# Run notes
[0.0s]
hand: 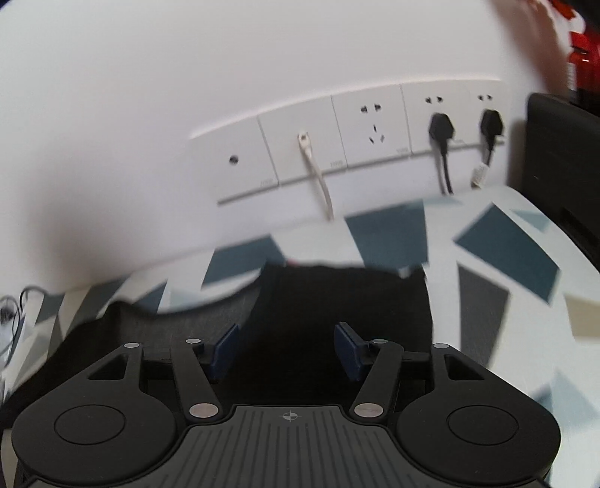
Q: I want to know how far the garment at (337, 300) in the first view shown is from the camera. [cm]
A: 23.6 centimetres
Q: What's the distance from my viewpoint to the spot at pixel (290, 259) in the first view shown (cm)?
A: 31.8 centimetres
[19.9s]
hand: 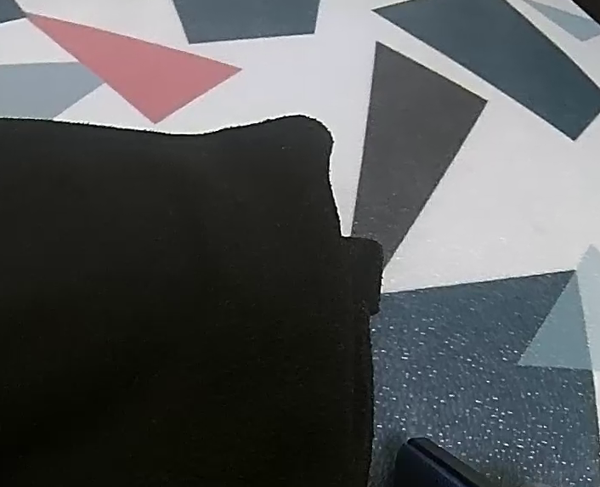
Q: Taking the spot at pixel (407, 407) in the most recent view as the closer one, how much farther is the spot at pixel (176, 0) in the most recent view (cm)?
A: 16.4 centimetres
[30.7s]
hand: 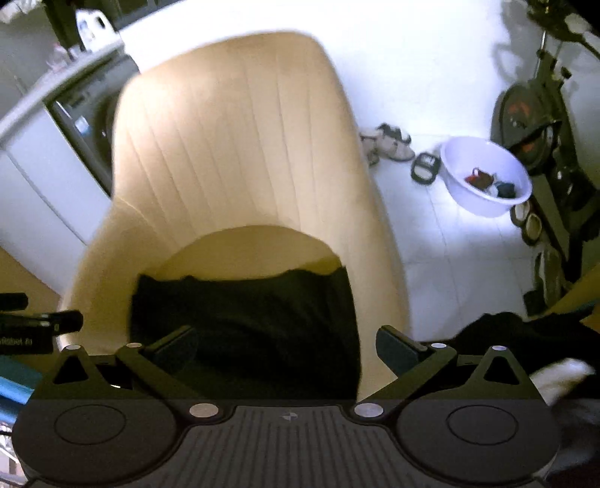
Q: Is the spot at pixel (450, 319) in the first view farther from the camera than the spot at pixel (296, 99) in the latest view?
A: no
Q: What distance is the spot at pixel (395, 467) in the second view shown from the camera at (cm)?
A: 14.3 centimetres
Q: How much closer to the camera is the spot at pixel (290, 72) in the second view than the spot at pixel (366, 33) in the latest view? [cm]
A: 53.6 centimetres
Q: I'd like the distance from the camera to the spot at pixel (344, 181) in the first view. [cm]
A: 33.5 centimetres
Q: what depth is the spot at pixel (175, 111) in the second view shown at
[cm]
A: 25.5 centimetres
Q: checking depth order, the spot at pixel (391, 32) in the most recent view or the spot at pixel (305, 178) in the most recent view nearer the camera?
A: the spot at pixel (305, 178) in the most recent view
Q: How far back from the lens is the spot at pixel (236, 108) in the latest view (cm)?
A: 39.2 centimetres
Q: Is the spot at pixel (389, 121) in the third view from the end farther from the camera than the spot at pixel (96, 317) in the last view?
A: no
